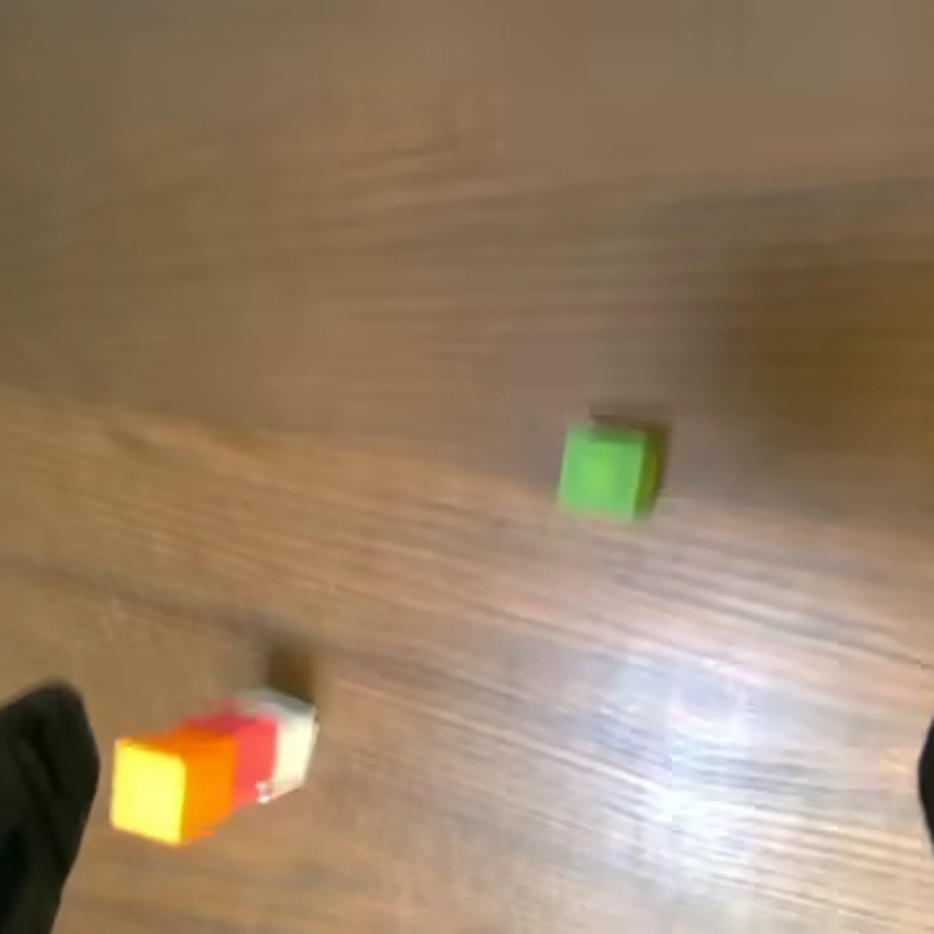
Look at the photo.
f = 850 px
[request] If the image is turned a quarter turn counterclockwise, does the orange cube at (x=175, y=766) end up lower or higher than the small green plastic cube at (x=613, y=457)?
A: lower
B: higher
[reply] A
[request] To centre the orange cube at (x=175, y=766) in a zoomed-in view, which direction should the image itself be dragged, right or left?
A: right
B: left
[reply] A
